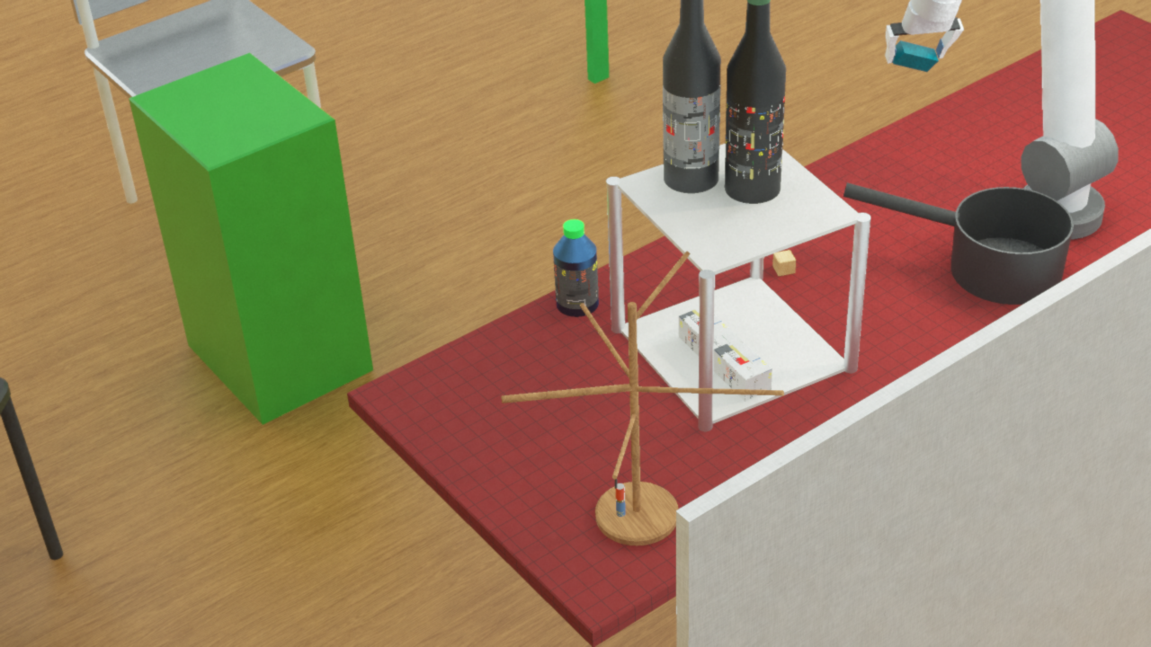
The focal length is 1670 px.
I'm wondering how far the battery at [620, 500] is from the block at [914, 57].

4 ft

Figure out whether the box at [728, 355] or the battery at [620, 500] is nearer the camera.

the battery

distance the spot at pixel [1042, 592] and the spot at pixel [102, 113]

11 ft

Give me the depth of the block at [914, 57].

9 ft

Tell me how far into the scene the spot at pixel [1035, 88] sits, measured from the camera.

10 ft

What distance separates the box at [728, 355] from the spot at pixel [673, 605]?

3 ft

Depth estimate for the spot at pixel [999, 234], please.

8 ft

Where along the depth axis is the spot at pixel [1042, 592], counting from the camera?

8 ft

